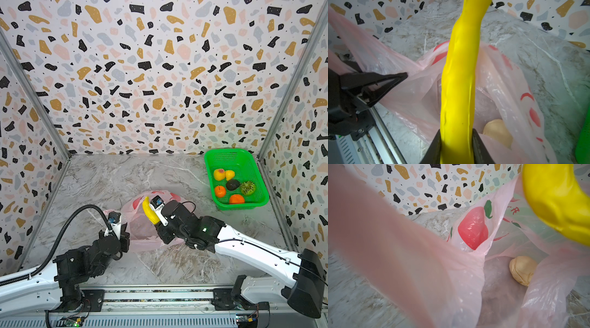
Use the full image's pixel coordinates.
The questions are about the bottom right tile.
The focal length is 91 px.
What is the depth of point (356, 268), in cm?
31.8
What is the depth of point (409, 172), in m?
0.440
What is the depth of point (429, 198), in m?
0.539
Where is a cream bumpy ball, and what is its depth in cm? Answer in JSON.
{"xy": [522, 272], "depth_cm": 24.3}
